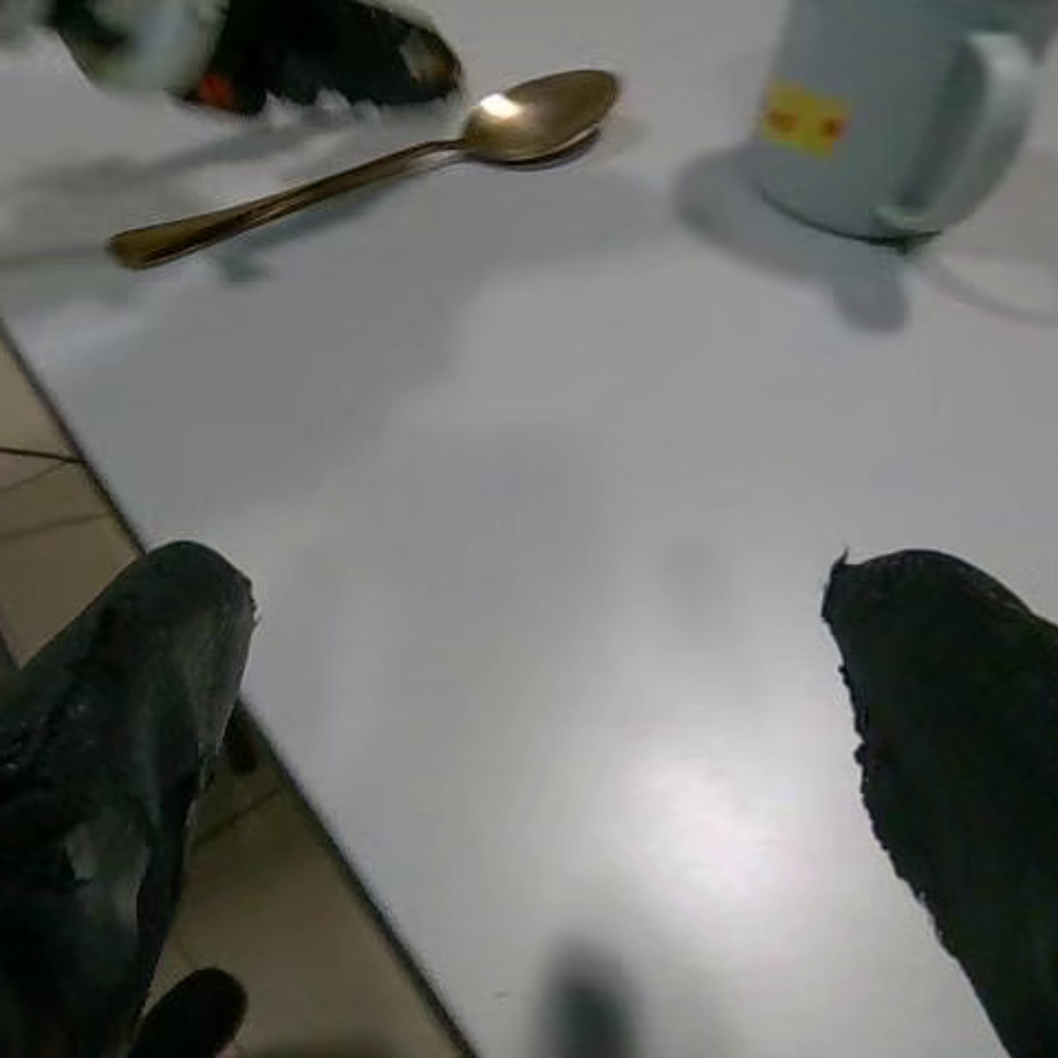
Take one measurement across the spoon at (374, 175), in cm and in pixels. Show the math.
Actual size ≈ 17.9 cm
Edge pixels: (117, 261), (619, 94)
Size in pixels = √((619 − 117)² + (261 − 94)²) = 529 px
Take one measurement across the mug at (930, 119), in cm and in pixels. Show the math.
Actual size ≈ 7.9 cm
Edge pixels: (761, 119), (1030, 119)
Size in pixels = 1030 − 761 = 269 px
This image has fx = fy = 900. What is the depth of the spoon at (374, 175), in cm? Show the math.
Depth = focal length × actual size / size in pixels = 900 × 17.9 / 529 = 30.5 cm
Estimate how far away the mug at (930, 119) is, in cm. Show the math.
Depth = focal length × actual size / size in pixels = 900 × 7.9 / 269 = 26.4 cm
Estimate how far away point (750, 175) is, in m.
0.305
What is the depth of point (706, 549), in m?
0.205
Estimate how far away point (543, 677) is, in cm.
18.4
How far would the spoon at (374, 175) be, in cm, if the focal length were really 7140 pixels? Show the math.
Depth = focal length × actual size / size in pixels = 7140 × 17.9 / 529 = 241.6 cm
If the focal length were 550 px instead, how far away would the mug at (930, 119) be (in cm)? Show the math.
Depth = focal length × actual size / size in pixels = 550 × 7.9 / 269 = 16.2 cm
